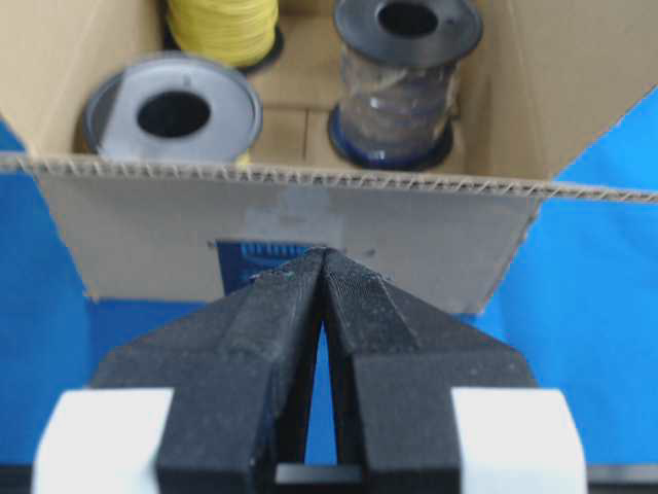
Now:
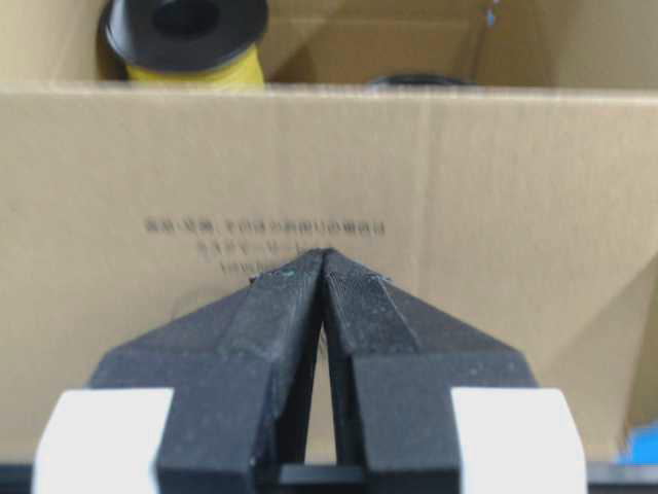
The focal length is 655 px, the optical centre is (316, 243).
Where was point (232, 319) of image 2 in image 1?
on the gripper
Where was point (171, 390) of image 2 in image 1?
on the gripper
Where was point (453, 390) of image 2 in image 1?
on the gripper
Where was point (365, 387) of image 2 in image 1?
on the gripper
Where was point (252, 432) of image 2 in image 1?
on the gripper
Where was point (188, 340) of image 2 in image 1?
on the gripper
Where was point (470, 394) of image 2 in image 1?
on the gripper
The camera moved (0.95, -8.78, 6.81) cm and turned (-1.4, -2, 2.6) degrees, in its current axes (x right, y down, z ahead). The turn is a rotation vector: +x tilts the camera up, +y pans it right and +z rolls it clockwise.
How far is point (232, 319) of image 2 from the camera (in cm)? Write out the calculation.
Same point in image 1: it moves with the camera, so can't triangulate
Depth by eye ≈ 9.5 cm
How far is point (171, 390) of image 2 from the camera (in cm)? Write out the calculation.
Same point in image 1: it moves with the camera, so can't triangulate
Depth by eye ≈ 7.2 cm
